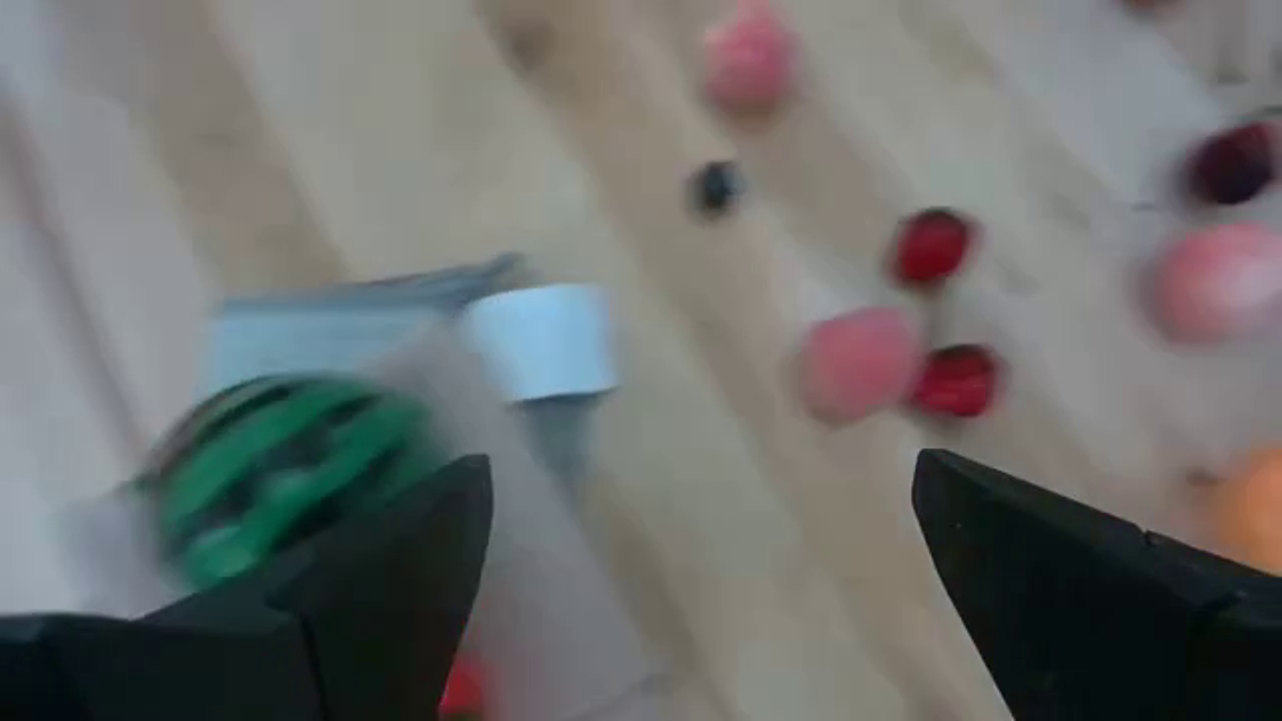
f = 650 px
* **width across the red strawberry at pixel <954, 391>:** 2 cm
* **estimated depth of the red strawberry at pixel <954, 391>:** 18 cm
